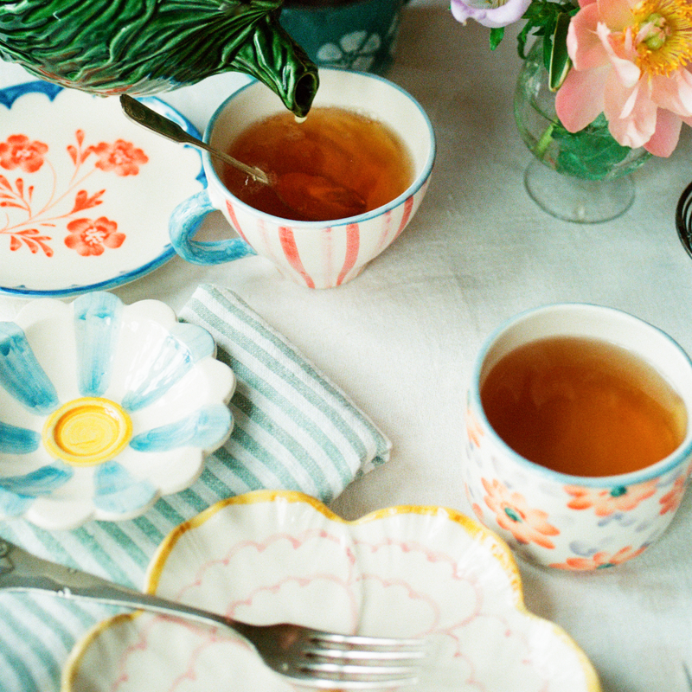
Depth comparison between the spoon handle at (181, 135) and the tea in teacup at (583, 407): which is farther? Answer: spoon handle
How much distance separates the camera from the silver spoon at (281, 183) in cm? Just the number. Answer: 51.6
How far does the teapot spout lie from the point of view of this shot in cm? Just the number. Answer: 45.3
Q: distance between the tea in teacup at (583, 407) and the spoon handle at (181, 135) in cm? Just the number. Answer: 21.5
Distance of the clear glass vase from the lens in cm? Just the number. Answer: 52.5
